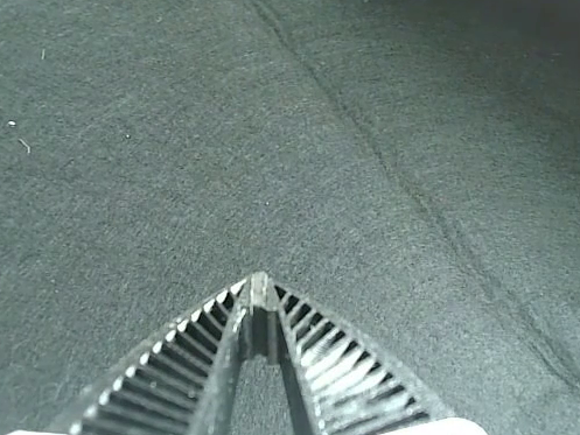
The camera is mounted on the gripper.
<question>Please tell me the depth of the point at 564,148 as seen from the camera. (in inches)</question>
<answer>11.1</answer>
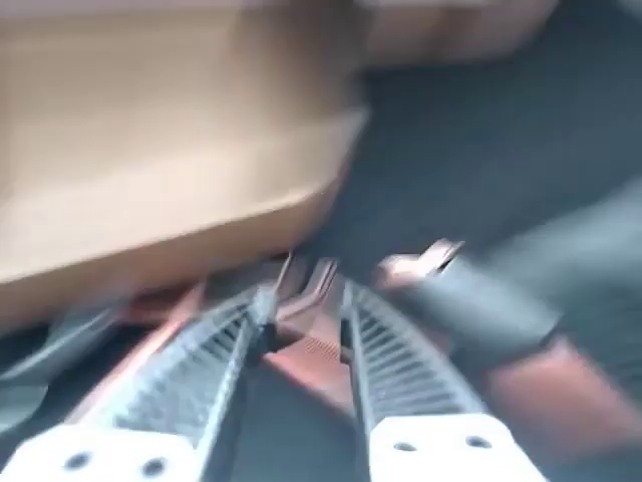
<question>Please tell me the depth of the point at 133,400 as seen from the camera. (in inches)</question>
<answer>3.3</answer>
